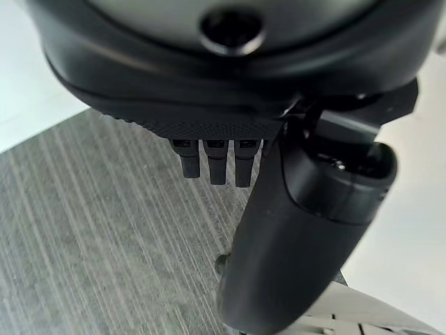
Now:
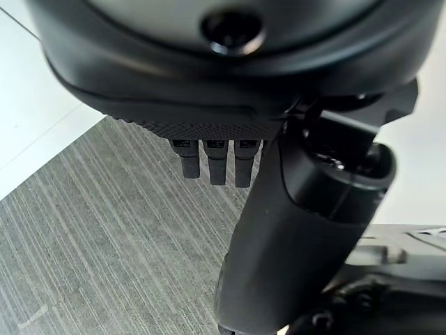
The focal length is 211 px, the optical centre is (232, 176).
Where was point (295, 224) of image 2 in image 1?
on the gripper
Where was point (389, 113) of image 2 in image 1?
on the gripper
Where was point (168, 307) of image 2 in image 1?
[127, 321]
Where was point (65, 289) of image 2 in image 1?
[20, 283]
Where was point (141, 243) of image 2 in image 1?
[110, 250]
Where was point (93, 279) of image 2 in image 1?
[51, 277]
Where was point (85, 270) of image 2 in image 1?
[44, 266]
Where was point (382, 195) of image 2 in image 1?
on the gripper
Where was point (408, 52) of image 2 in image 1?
on the gripper
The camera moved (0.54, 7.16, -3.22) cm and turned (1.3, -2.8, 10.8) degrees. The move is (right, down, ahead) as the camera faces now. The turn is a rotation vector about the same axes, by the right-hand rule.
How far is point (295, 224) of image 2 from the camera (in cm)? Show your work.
Match in image 1: it moves with the camera, so can't triangulate
Estimated depth ≈ 6.2 cm
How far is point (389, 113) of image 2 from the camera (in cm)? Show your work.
Match in image 1: it moves with the camera, so can't triangulate
Estimated depth ≈ 5.4 cm
